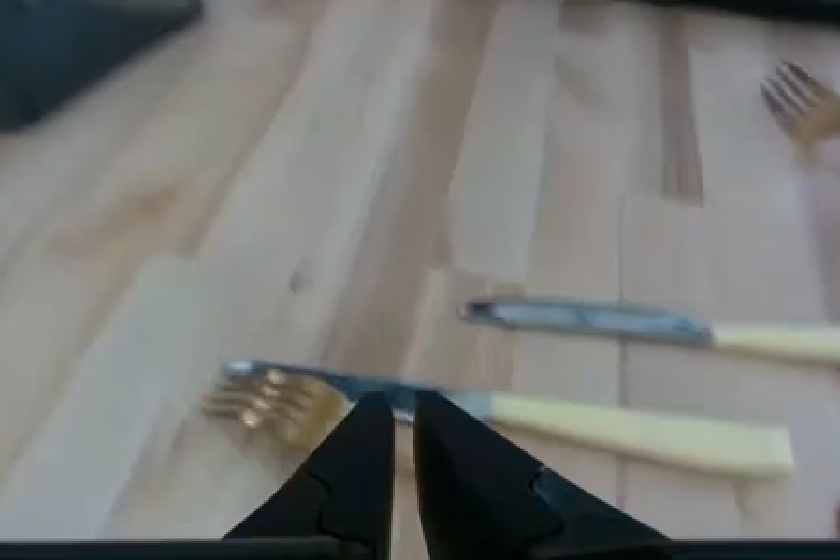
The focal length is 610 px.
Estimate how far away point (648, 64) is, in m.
0.385
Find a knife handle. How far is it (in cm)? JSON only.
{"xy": [711, 446], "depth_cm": 23.2}
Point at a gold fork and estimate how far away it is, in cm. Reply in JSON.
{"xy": [809, 105], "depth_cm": 35.7}
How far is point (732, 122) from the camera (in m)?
0.352
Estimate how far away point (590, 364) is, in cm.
25.4
